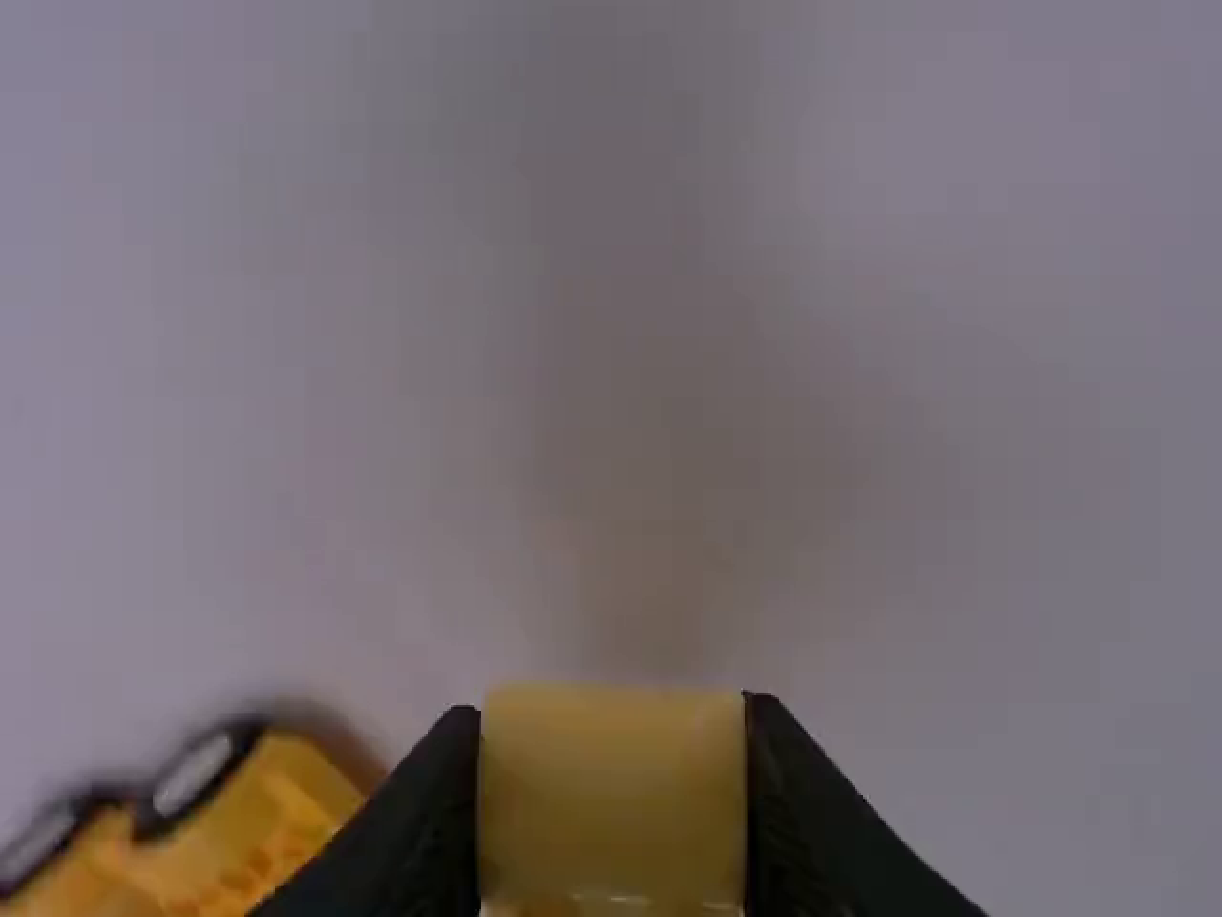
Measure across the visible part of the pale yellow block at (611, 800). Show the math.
Physical span ≈ 2.9 cm
Opposite edges: (480, 800), (745, 800)
Span in the image = 745 − 480 = 265 px
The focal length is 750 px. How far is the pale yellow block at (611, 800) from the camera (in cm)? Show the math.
Distance = focal length × physical span / span in the image = 750 × 2.9 / 265 = 8.2 cm
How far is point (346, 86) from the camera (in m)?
0.106
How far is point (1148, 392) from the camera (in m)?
0.118
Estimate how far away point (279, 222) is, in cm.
11.4
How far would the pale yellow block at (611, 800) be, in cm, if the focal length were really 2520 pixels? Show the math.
Distance = focal length × physical span / span in the image = 2520 × 2.9 / 265 = 27.6 cm
